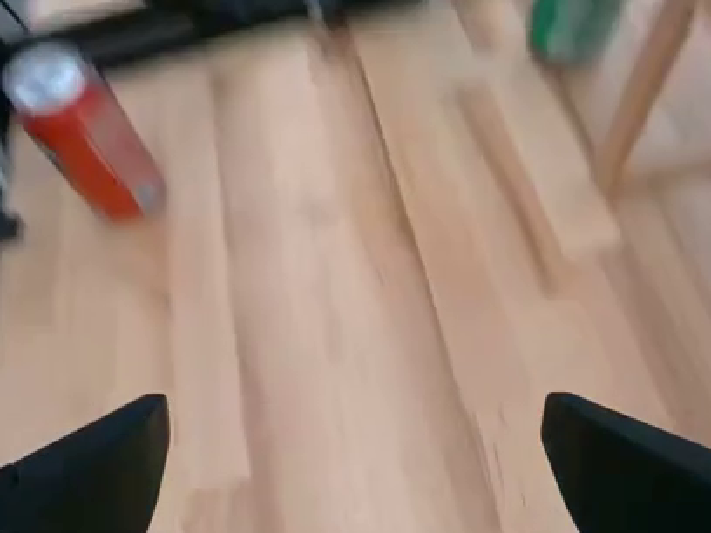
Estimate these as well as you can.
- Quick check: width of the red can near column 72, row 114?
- Approx. 0.058 meters
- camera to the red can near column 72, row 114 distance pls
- Approx. 0.366 meters
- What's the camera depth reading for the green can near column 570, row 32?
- Approx. 0.433 meters
